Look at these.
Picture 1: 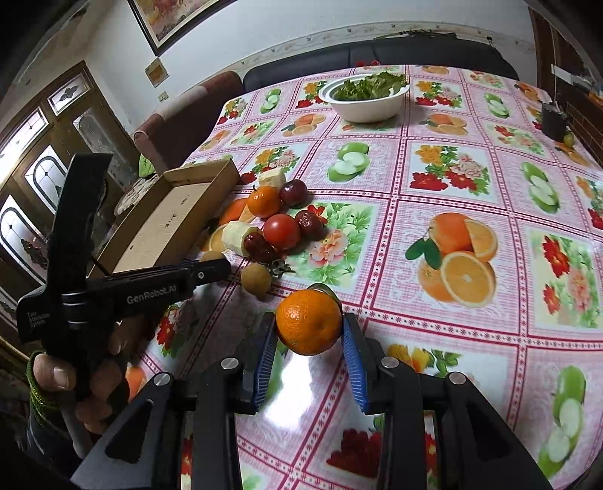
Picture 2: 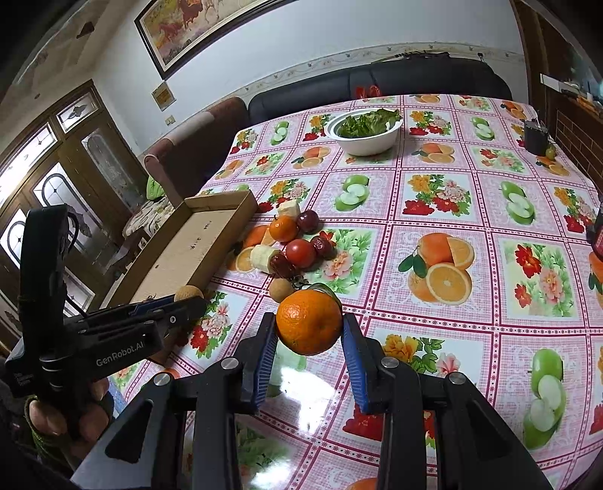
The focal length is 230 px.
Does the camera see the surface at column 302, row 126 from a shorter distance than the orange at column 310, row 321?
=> no
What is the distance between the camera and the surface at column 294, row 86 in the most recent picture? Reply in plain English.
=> Somewhere near 1316 millimeters.
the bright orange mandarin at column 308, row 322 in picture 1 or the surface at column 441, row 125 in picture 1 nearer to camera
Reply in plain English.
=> the bright orange mandarin at column 308, row 322 in picture 1
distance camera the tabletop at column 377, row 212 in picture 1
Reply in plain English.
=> 210 millimeters from the camera.
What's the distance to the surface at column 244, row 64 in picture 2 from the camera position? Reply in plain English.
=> The surface at column 244, row 64 in picture 2 sits about 1349 millimeters away.
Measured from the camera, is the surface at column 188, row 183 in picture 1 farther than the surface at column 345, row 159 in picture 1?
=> yes
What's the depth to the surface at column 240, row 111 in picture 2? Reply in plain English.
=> Maybe 1594 millimeters.
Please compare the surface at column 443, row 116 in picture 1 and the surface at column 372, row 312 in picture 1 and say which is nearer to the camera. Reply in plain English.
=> The surface at column 372, row 312 in picture 1 sits closer.
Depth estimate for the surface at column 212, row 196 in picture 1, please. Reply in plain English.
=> The surface at column 212, row 196 in picture 1 sits about 282 millimeters away.
